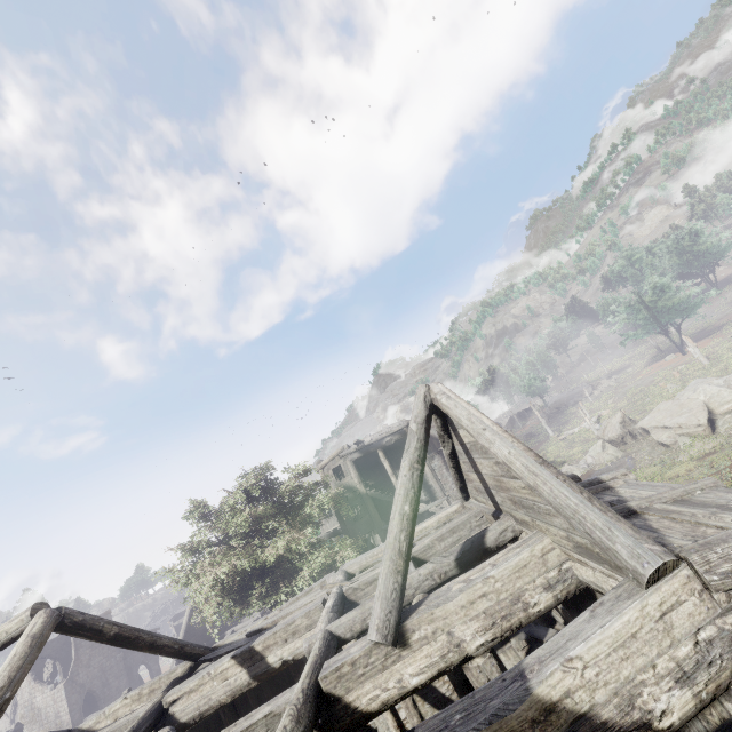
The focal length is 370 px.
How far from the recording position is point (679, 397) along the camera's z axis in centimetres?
2303

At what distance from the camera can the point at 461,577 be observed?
19.6 ft

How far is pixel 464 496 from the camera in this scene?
36.5 ft

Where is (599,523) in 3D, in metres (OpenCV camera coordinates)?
(2.48, 1.67, 3.89)

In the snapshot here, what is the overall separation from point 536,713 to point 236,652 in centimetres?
858

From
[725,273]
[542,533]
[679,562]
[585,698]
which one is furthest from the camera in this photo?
[725,273]

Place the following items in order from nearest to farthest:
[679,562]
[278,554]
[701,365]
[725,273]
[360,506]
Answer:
[679,562]
[278,554]
[360,506]
[701,365]
[725,273]

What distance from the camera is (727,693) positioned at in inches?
121

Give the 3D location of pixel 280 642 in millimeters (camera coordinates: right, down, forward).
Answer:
(-2084, 6757, 8953)

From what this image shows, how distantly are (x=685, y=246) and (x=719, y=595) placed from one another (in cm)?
8579

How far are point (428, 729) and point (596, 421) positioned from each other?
43.0 m

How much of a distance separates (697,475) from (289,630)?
50.1ft

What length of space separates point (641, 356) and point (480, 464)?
220 feet

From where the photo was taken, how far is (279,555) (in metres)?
18.0

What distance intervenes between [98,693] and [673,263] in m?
99.5

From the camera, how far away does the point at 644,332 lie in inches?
1790

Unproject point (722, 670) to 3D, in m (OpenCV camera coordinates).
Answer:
(2.95, 2.52, 3.03)

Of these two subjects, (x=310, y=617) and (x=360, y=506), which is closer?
(x=310, y=617)

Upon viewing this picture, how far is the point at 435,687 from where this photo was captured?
10781mm

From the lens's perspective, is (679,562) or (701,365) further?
(701,365)

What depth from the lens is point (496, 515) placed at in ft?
26.3

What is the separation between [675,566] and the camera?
3.39m

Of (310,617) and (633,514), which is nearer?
(633,514)
